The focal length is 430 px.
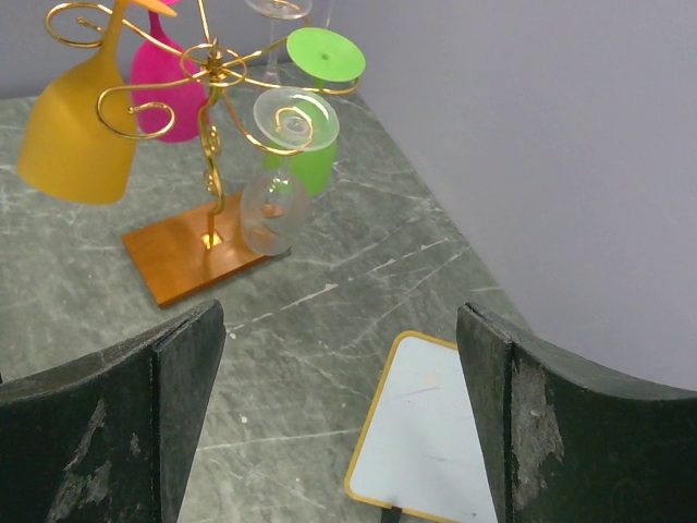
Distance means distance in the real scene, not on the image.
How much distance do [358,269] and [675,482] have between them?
63.9cm

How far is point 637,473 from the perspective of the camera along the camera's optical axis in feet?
0.201

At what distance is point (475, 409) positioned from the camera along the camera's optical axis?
13.0 centimetres

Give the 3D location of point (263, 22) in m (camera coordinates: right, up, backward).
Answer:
(-0.185, 0.466, -0.839)

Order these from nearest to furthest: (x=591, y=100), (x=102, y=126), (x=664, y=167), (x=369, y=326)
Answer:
(x=102, y=126), (x=664, y=167), (x=591, y=100), (x=369, y=326)

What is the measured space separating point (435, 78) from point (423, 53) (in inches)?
1.95

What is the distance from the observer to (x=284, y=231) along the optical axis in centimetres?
44.0

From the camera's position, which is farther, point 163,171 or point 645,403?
point 163,171

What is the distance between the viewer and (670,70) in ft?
1.478

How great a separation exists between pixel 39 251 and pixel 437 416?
56.3cm

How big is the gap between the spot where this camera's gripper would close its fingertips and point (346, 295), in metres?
0.517

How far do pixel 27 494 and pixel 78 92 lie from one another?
352mm

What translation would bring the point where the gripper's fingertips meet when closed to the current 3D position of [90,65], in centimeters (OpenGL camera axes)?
(-20.4, 16.7, -18.1)

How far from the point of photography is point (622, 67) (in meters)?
0.487

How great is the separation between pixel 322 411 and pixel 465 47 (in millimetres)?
576

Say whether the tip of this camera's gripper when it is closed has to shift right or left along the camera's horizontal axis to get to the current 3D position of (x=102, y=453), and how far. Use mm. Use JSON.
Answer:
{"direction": "left", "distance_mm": 42}

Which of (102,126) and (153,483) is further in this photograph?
(102,126)

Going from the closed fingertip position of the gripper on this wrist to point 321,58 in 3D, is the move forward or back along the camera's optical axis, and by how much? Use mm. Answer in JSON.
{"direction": "forward", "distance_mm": 247}

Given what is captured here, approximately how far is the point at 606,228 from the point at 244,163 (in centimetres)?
56.7

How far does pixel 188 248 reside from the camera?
0.611 m

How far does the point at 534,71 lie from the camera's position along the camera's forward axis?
1.893ft

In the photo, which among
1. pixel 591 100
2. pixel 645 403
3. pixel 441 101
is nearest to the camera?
pixel 645 403

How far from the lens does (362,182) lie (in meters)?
0.791

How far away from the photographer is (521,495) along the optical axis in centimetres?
9.6

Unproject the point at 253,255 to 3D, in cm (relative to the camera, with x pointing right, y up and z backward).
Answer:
(-15.3, 0.4, -63.3)

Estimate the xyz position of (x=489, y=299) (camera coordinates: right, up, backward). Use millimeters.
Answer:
(228, -70, -735)
